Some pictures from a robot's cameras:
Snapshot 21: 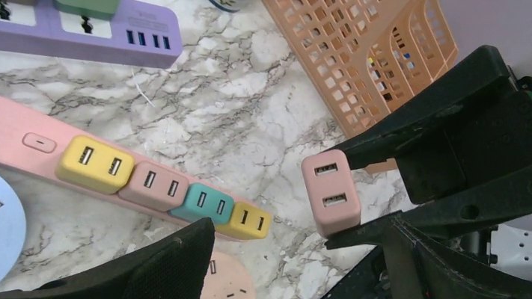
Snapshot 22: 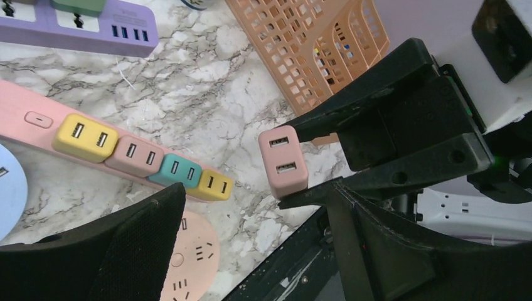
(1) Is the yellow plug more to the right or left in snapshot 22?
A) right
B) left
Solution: B) left
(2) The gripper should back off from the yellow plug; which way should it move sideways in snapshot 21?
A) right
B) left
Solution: A) right
